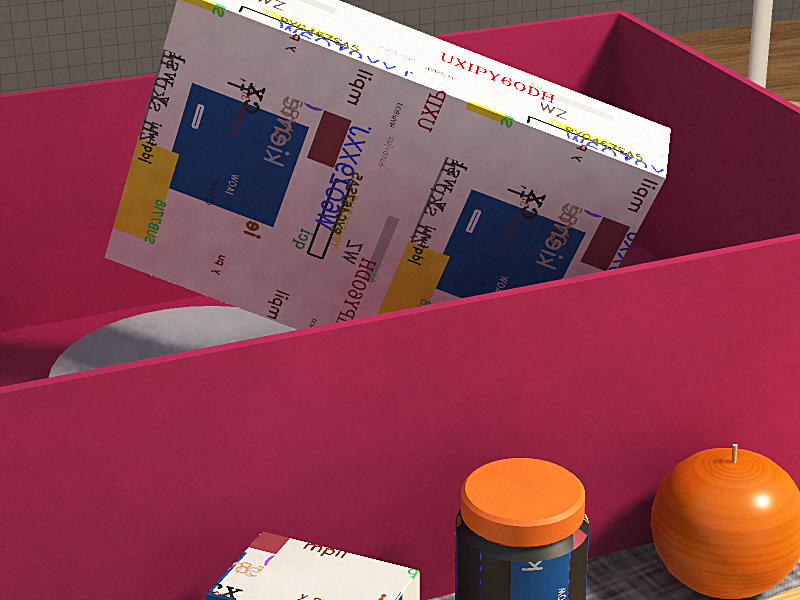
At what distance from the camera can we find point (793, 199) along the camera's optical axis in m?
1.101

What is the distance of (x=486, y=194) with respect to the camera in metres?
0.978

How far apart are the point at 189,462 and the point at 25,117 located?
39.6cm

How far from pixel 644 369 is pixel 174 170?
300 mm

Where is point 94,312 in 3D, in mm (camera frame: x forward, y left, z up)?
(1209, 213, -9)

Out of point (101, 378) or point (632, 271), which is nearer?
point (101, 378)

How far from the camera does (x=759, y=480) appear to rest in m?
0.880

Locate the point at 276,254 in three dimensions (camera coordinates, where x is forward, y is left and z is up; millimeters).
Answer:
(1030, 74, 27)

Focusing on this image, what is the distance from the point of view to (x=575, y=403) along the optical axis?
895 mm

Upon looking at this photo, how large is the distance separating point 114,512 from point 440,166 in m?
0.282

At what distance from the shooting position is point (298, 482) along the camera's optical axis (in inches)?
33.43

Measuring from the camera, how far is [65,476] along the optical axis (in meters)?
0.798

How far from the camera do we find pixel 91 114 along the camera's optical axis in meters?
1.148

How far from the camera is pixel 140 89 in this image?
1.154 meters

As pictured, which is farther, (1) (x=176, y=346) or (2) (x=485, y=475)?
(1) (x=176, y=346)

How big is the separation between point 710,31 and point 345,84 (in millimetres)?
3689

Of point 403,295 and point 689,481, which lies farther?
point 403,295
